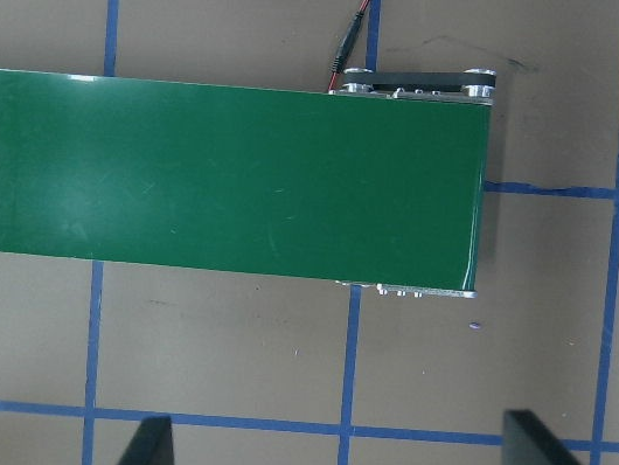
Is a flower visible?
No
How far does the belt @ (197, 172) lie from the point of view of this shot? If it isn't there, say N/A.
Approx. 43.1 cm
Tell me if the point at (342, 245) is nearer to the camera than 60 cm.
Yes
